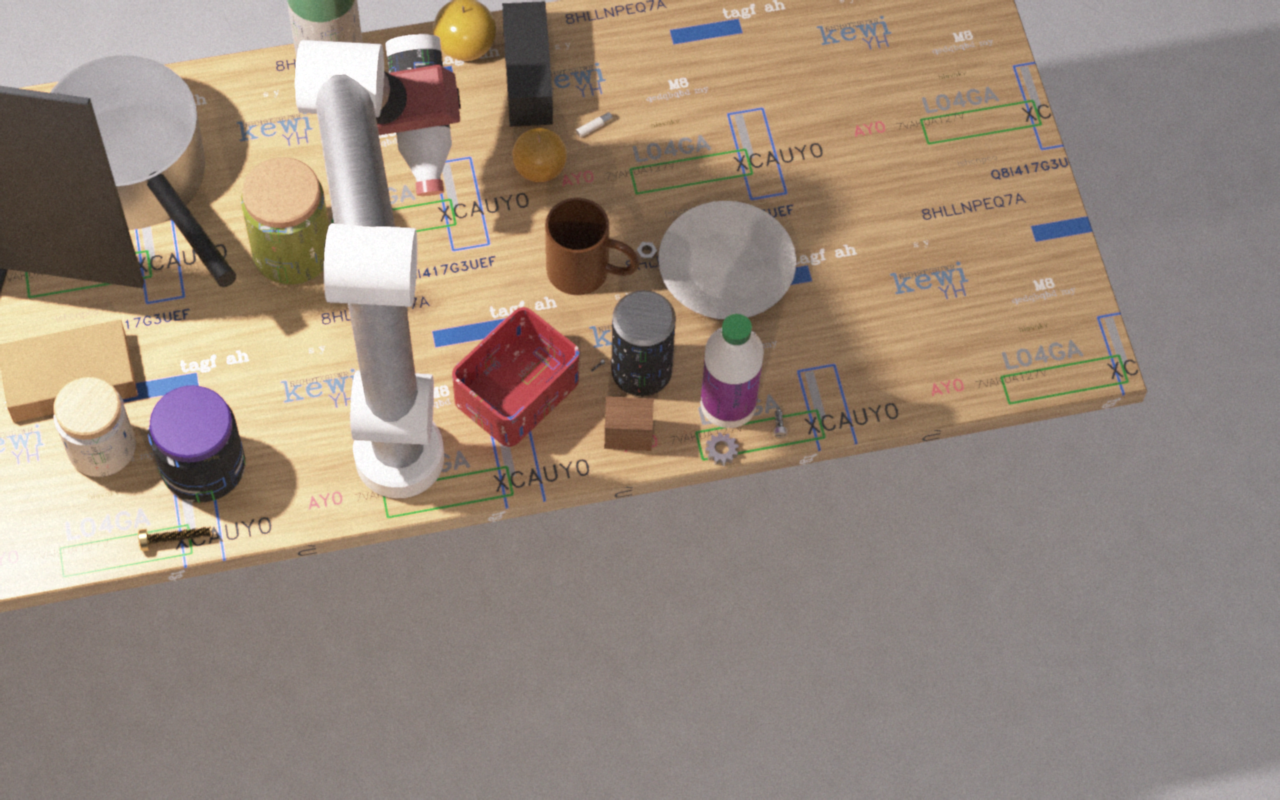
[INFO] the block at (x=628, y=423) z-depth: 9 ft
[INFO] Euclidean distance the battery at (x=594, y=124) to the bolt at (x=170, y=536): 2 ft
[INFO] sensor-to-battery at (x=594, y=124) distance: 10 ft
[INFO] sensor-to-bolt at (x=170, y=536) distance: 9 ft
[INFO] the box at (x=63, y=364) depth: 9 ft
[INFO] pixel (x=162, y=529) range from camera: 9 ft
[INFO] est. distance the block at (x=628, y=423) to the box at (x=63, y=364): 2 ft
